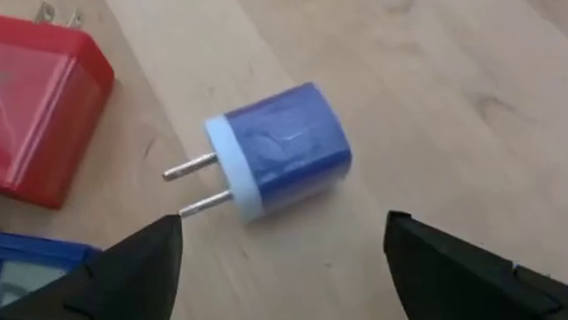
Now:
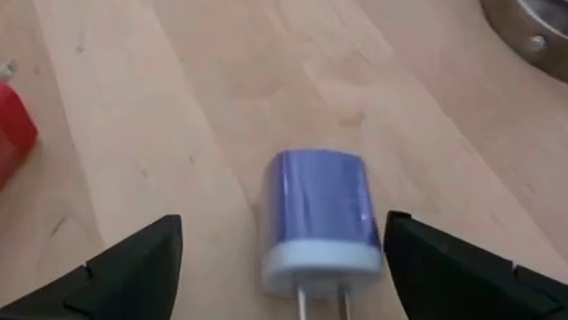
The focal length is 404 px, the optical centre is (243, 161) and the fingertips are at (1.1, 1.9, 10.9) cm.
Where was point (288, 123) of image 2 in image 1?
[336, 20]
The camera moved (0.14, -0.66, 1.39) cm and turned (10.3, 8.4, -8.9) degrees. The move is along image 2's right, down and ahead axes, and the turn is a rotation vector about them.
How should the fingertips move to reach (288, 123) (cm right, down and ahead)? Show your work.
Match in image 1: (336, 20)
Lens distortion: small
Corrected for the turn = (336, 20) rotated by (-10.3, -8.4, 8.9) degrees = (287, 110)
Shift in y = 110 − 123 = -13 px
Pixels from centre = 110 − 161 = -51 px
Depth = (focal length × move down − pixels from centre × move ahead) / shift = (404 × (-0.66) − (-51) × 1.39) / (-13) = (-266.64 − (-70.89)) / (-13) = -195.75 / (-13) = 15.1 cm
Right of the camera = (x − centre x) × depth / focal length = (288 − 243) × 15.1 / 404 = 1.7 cm
Down from the camera = (y − centre y) × depth / focal length = (123 − 161) × 15.1 / 404 = -1.4 cm
Offset = (right, down, depth) − fingertips = (1.7, -1.4, 15.1) − (1.1, 1.9, 10.9) = (0.6, -3.3, 4.2) cm
Would the fingertips close on that exact spot? no
